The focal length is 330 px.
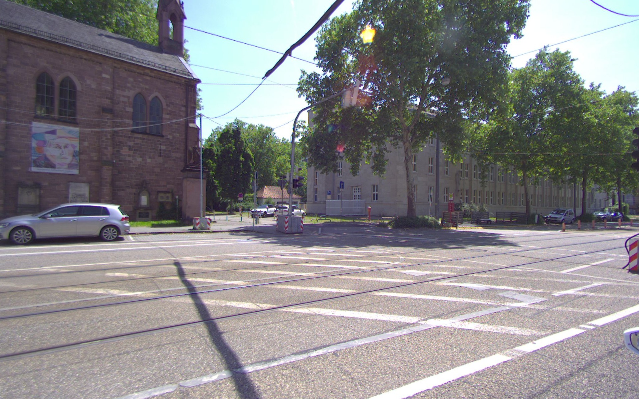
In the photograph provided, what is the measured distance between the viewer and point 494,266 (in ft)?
26.2

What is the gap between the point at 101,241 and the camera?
1294 centimetres

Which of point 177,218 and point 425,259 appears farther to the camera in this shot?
point 177,218

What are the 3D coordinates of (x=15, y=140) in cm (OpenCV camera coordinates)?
(-1578, -302, 1687)

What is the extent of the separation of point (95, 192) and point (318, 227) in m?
13.3

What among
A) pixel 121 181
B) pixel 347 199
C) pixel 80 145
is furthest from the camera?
pixel 347 199

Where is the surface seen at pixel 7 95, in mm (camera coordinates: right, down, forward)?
(-15969, -5213, 16657)

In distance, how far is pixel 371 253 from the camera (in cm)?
1015

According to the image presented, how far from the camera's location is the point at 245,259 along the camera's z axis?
8584 mm

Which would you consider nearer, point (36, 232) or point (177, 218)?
point (36, 232)

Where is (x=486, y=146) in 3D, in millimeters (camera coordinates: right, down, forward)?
(18452, -5995, 36757)

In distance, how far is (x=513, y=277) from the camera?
22.8 feet

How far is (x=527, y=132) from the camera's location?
108ft

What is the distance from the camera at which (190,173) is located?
65.8 ft

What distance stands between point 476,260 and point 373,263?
3104 mm

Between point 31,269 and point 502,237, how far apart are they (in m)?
17.2

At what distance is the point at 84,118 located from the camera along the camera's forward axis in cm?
1880

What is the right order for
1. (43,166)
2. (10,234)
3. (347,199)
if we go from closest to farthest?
(10,234) < (43,166) < (347,199)

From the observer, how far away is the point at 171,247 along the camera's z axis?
36.5ft

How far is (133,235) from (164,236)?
1314 millimetres

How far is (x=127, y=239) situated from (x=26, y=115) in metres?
9.90

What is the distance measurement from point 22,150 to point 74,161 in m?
2.20
